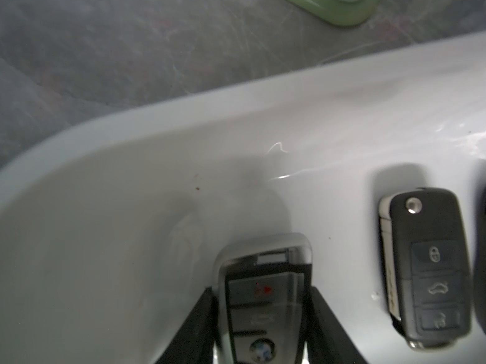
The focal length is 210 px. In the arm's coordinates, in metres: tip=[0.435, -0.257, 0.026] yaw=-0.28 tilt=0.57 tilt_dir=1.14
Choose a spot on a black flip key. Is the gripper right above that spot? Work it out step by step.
Black flip key: pixel (426, 258)
Going straight down, the gripper lands at: (264, 296)
Offset right in the image ≈ 0.070 m
Offset up in the image ≈ 0.017 m
Image right, in the arm's axes = (cos(yaw), sin(yaw)) = (cos(-0.28), sin(-0.28)) = (0.961, -0.276)
Image up, in the arm's axes = (-sin(yaw), cos(yaw)) = (0.276, 0.961)
Move = offset right × image right + offset up × image up = 0.070 × (0.961, -0.276) + 0.017 × (0.276, 0.961) = (0.072, -0.003) m
New position = tip + move = (0.435, -0.257) + (0.072, -0.003) = (0.507, -0.260) m
Distance to move = √(0.072² + (-0.003)²) = 0.072 m
Lined up (within 0.02 m)? 0.072 ≥ 0.02, so no
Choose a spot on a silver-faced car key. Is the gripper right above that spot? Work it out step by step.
Silver-faced car key: pixel (262, 268)
Going straight down, the gripper lands at: (264, 296)
Offset right in the image ≈ -0.003 m
Offset up in the image ≈ 0.018 m
Image right, in the arm's axes = (cos(yaw), sin(yaw)) = (cos(-0.28), sin(-0.28)) = (0.961, -0.276)
Image up, in the arm's axes = (-sin(yaw), cos(yaw)) = (0.276, 0.961)
Move = offset right × image right + offset up × image up = -0.003 × (0.961, -0.276) + 0.018 × (0.276, 0.961) = (0.002, 0.018) m
New position = tip + move = (0.435, -0.257) + (0.002, 0.018) = (0.437, -0.239) m
Distance to move = √(0.002² + 0.018²) = 0.018 m
Lined up (within 0.02 m)? 0.018 < 0.02, so yes
